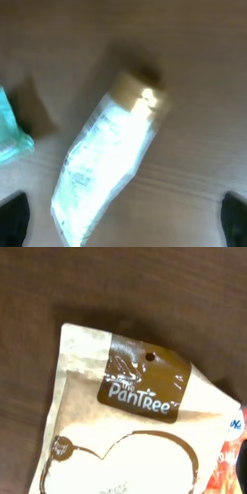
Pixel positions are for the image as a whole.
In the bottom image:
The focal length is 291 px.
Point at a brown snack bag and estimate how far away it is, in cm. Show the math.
Pixel: (122, 435)
Edge pixels: (47, 419), (219, 452)
Apparent size = √((219 - 47)² + (452 - 419)²) = 175 px
Physical size ≈ 15.2 cm
Distance from the camera = focal length × physical size / apparent size = 291 × 15.2 / 175 = 25.3 cm
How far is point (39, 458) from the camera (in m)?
0.270
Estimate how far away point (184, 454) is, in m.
0.242
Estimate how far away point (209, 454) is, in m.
0.241
